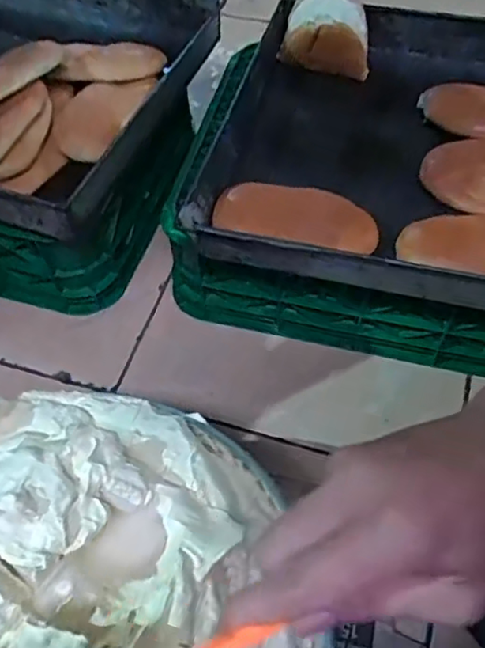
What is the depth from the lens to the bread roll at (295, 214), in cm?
66.7
